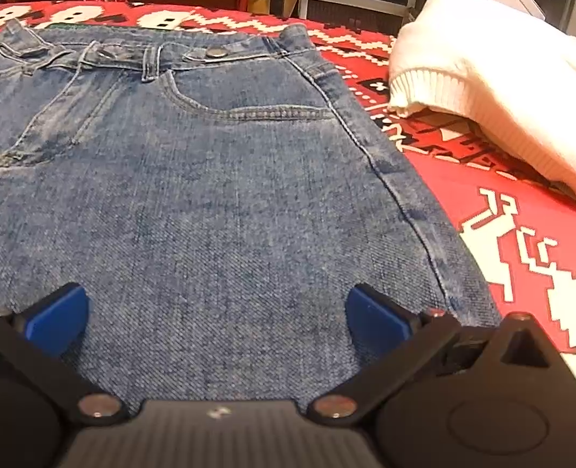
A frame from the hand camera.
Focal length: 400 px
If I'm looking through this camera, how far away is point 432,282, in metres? 0.168 metres
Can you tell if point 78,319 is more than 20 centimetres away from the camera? no
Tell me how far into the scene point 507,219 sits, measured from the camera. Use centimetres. 21.5 centimetres
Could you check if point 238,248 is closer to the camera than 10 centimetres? no
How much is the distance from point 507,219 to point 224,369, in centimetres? 18.1 centimetres
